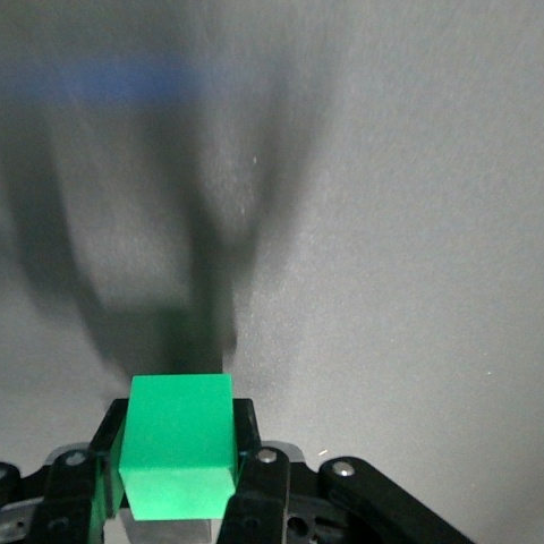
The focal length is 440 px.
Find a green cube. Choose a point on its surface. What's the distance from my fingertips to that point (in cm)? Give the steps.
Where the fingertips would meet: pixel (183, 442), depth ≈ 16.4 cm
Green cube: pixel (178, 461), depth ≈ 12.6 cm
Ahead = object depth − fingertip depth = 12.6 − 16.4 = -3.8 cm
Right of the fingertips ≈ 0.1 cm
Down from the fingertips ≈ -0.9 cm
Total distance = √(ahead² + right² + down²) = √((-3.8)² + 0.1² + (-0.9)²) = 3.9 cm
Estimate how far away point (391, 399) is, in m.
0.184
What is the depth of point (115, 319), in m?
0.153
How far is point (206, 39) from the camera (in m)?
0.103
